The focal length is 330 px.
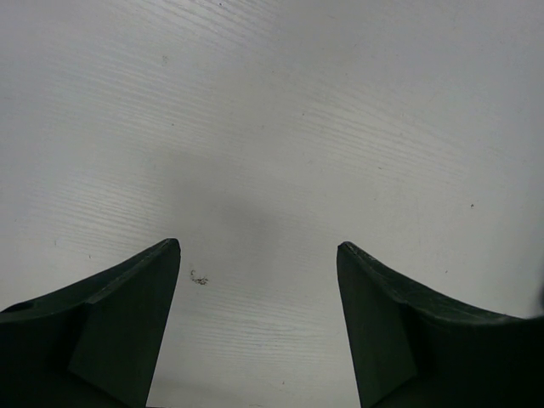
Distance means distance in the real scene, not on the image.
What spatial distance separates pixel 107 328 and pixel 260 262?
190mm

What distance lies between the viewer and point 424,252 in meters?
0.30

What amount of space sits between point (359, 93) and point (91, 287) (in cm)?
21.9

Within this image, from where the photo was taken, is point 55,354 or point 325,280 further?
point 325,280

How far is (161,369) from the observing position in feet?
0.94

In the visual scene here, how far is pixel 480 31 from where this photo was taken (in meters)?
0.25

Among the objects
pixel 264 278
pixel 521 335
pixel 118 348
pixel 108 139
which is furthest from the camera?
pixel 264 278

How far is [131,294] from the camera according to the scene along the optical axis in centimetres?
9.9

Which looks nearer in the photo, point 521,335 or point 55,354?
point 521,335

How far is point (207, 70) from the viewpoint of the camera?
0.22 meters

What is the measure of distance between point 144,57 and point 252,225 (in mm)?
137

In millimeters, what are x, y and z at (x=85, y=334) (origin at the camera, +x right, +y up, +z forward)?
(-42, -29, 75)

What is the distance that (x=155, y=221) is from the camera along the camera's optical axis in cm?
24.2

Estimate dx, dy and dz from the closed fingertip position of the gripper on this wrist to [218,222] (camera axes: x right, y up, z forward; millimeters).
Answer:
(-32, 7, 103)

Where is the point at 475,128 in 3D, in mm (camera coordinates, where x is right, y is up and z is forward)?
(172, 67, 273)

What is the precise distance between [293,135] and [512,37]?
7.38 inches

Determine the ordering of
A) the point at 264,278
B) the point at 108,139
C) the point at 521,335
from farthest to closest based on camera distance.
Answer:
the point at 264,278 → the point at 108,139 → the point at 521,335

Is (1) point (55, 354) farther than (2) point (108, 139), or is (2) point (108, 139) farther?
(2) point (108, 139)

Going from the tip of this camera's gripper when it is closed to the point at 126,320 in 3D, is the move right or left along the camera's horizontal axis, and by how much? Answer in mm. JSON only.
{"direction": "left", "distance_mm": 36}

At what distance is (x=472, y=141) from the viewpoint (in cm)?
27.6

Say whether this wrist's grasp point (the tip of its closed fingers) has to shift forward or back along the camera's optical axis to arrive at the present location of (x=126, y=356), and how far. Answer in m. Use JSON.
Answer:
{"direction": "back", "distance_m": 0.053}

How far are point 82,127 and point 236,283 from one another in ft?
0.53

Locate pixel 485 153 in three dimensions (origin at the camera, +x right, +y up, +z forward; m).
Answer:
(0.187, 0.048, 0.283)

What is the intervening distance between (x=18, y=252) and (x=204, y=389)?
0.19 metres

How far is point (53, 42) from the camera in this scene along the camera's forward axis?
0.633 ft

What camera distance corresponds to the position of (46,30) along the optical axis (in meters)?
0.19

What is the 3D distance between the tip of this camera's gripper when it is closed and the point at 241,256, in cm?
12.0
